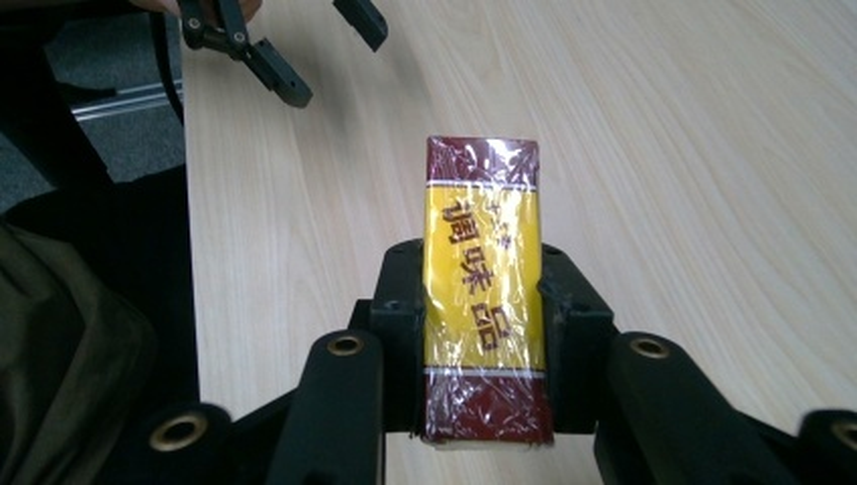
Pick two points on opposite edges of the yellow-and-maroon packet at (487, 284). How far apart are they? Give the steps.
Actual size: about 6.3 cm
Endpoints: (487, 140), (487, 443)
Size in the image = 443 - 140 = 303 px
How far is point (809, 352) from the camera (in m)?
0.261
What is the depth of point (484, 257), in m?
0.089
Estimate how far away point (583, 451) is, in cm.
24.0
